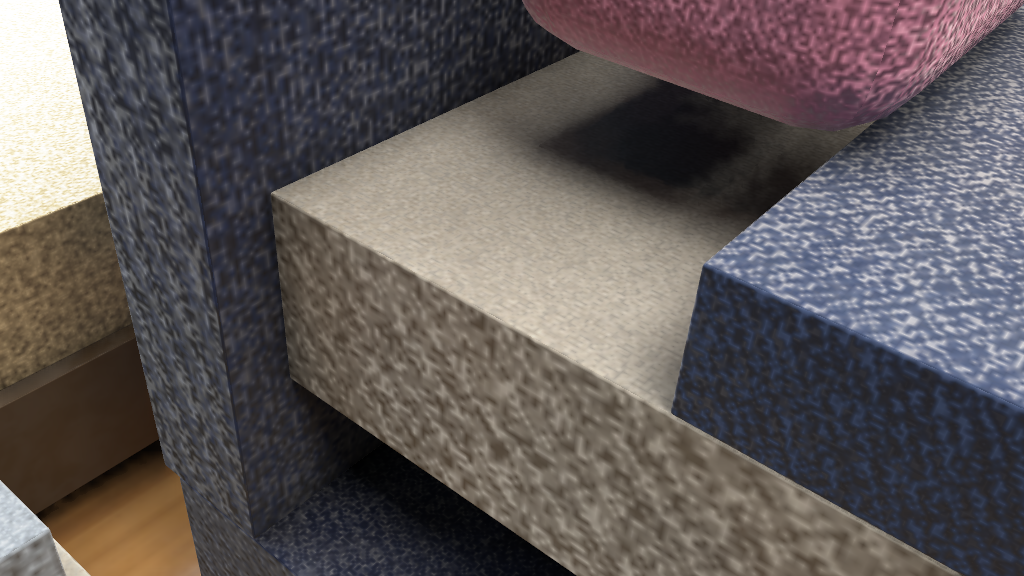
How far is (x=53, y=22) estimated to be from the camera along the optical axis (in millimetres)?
1211

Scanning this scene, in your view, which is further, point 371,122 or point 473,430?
point 371,122

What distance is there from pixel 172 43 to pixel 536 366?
0.26 m

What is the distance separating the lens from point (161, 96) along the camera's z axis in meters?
0.54

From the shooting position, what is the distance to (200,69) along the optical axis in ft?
1.71

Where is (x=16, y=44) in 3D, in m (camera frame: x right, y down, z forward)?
(-0.608, -0.299, 1.149)

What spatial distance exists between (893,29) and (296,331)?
0.42 m

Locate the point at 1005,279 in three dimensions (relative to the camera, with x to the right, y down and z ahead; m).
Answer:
(0.215, -0.004, 0.408)

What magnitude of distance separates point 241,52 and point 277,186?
0.10 meters

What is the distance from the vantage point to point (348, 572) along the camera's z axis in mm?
728

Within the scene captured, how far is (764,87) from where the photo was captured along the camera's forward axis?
0.48 metres

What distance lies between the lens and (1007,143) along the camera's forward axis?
1.698ft

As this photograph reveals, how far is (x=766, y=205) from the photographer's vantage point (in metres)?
0.63

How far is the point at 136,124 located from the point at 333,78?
4.87 inches

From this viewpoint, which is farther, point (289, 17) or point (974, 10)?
point (289, 17)

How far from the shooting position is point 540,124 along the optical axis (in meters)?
0.70

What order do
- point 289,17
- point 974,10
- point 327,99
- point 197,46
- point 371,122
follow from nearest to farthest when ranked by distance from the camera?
point 974,10, point 197,46, point 289,17, point 327,99, point 371,122

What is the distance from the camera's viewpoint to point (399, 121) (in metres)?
0.67

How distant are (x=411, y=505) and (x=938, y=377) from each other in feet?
1.69

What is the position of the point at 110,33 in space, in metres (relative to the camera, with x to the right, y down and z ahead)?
(-0.232, -0.147, 0.542)

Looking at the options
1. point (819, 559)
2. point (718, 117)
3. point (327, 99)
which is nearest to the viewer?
point (819, 559)

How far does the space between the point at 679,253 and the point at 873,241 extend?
0.16 metres

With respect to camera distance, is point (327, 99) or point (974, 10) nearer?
point (974, 10)
